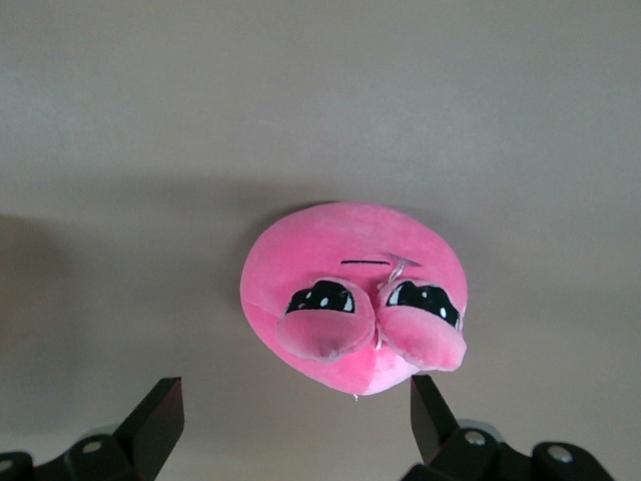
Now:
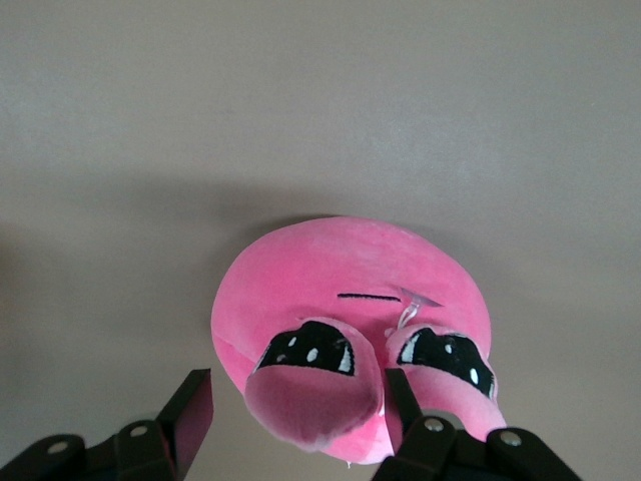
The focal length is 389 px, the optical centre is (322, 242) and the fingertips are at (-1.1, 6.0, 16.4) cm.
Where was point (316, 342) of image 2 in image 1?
[327, 293]
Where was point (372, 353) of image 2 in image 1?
[367, 299]
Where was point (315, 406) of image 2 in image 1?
[328, 333]
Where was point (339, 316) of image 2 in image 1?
[342, 276]
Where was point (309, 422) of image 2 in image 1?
[325, 343]
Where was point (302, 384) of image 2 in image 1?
[318, 320]
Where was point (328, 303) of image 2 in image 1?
[333, 268]
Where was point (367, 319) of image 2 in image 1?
[364, 278]
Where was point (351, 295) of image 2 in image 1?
[351, 261]
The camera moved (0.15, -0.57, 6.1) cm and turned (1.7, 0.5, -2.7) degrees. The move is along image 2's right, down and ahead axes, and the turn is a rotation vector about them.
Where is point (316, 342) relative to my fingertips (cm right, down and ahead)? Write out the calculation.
In image 1: (327, 293)
Lens distortion: small
Corrected for the turn = (327, 293) rotated by (-1.7, -0.5, 2.7) degrees = (321, 305)
Disparity in y = 305 - 342 = -37 px
Pixels from centre = 305 - 242 = 63 px
Depth = (focal length · move down - pixels from centre · move ahead) / disparity = (389 · (-0.57) - 63 · 6.1) / (-37) = (-221.73 - 384.3) / (-37) = -606.03 / (-37) = 16.4 cm
Right of the camera = (x - centre x) · depth / focal length = (316 - 322) · 16.4 / 389 = -0.3 cm
Down from the camera = (y - centre y) · depth / focal length = (342 - 242) · 16.4 / 389 = 4.2 cm
From the fingertips = (right, down, depth) - fingertips = (-0.3, 4.2, 16.4) - (-1.1, 6.0, 16.4) = (0.8, -1.8, 0.0) cm
Between the fingers? maybe
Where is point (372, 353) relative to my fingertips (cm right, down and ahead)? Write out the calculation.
In image 1: (367, 299)
Lens distortion: small
Corrected for the turn = (367, 299) rotated by (-1.7, -0.5, 2.7) degrees = (361, 313)
Disparity in y = 313 - 353 = -40 px
Pixels from centre = 313 - 242 = 71 px
Depth = (focal length · move down - pixels from centre · move ahead) / disparity = (389 · (-0.57) - 71 · 6.1) / (-40) = (-221.73 - 433.1) / (-40) = -654.83 / (-40) = 16.4 cm
Right of the camera = (x - centre x) · depth / focal length = (372 - 322) · 16.4 / 389 = 2.1 cm
Down from the camera = (y - centre y) · depth / focal length = (353 - 242) · 16.4 / 389 = 4.7 cm
From the fingertips = (right, down, depth) - fingertips = (2.1, 4.7, 16.4) - (-1.1, 6.0, 16.4) = (3.2, -1.3, 0.0) cm
Between the fingers? maybe
